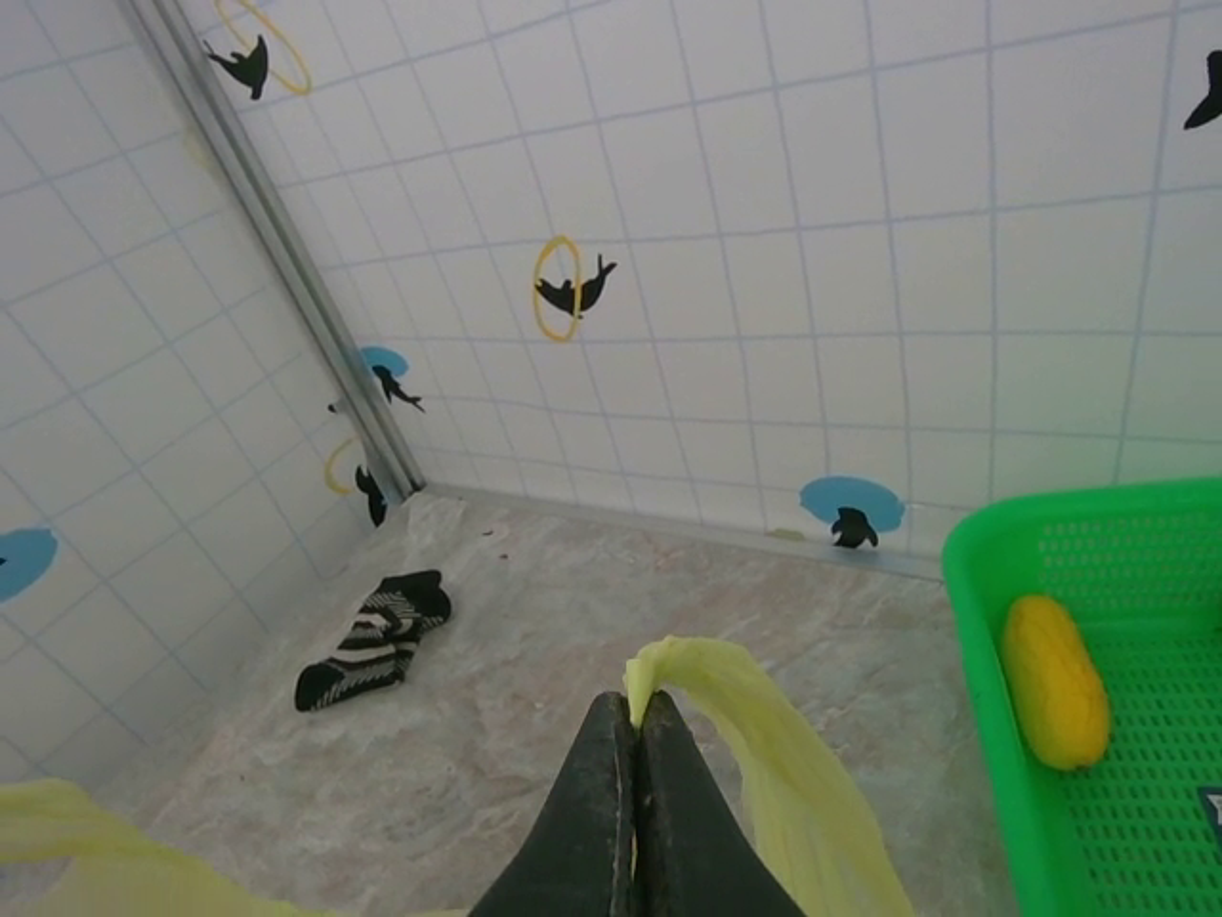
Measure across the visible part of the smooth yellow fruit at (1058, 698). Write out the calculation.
Physical span ≈ 10.9 cm
Endpoints: (1025, 596), (1081, 766)
Span in the image = √((1081 - 1025)² + (766 - 596)²) = 179 px
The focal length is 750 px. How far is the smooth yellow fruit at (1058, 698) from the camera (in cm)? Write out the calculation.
Depth = focal length · physical span / span in the image = 750 · 10.9 / 179 = 45.7 cm
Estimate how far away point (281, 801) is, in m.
0.587
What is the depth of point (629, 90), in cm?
52.2
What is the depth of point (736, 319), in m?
0.593
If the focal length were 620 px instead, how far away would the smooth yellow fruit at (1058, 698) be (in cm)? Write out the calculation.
Depth = focal length · physical span / span in the image = 620 · 10.9 / 179 = 37.8 cm
